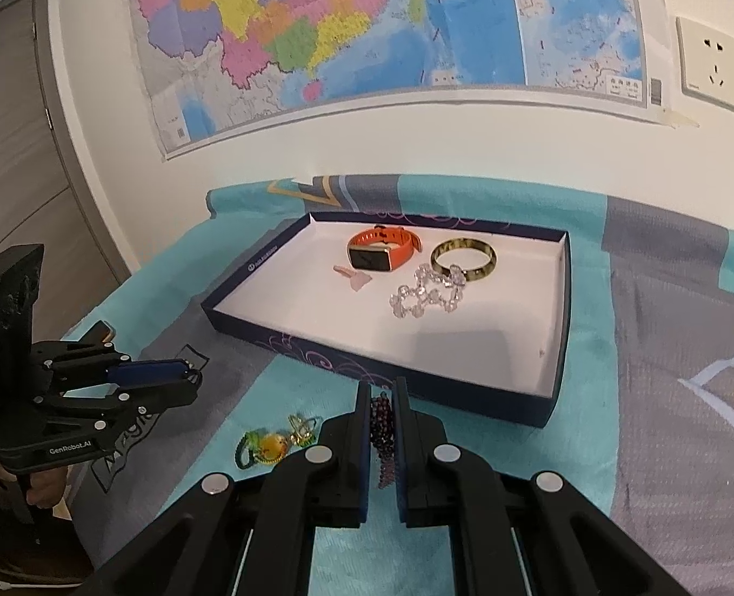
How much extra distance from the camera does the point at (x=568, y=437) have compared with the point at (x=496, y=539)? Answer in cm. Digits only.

10.8

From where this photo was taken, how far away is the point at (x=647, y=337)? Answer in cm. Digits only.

18.4

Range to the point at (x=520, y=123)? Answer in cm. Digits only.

29.4

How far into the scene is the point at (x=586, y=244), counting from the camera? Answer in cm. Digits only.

30.0

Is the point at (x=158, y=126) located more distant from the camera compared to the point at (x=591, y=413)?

Yes.

